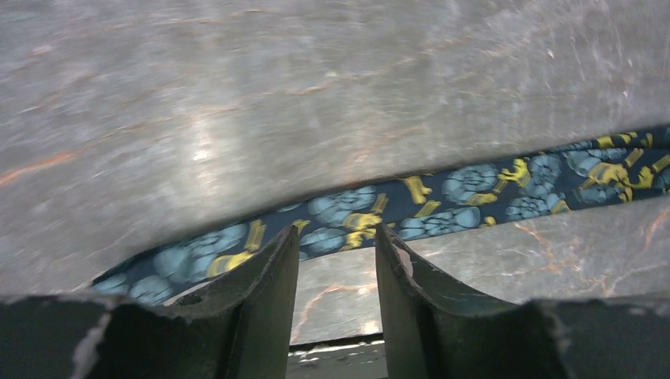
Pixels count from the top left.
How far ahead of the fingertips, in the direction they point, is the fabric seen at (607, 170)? about 106 millimeters
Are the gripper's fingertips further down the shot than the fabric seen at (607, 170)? yes
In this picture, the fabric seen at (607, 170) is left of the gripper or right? right
